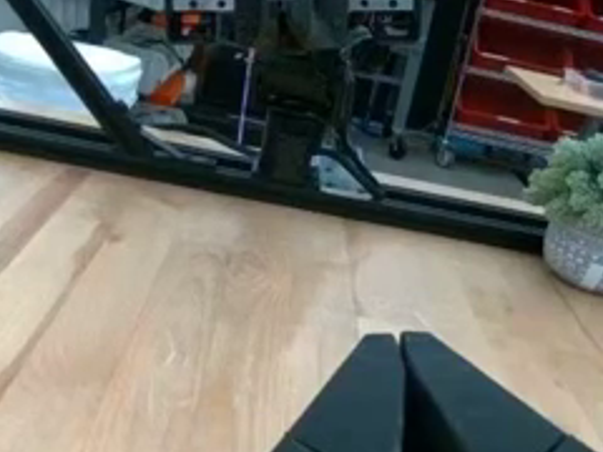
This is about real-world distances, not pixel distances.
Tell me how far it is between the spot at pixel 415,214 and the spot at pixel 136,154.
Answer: ~0.261 meters
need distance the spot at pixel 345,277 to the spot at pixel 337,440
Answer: About 0.550 meters.
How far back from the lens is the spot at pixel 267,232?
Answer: Around 0.675 meters.
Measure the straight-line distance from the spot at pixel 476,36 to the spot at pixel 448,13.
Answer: Around 0.193 meters, point to point.
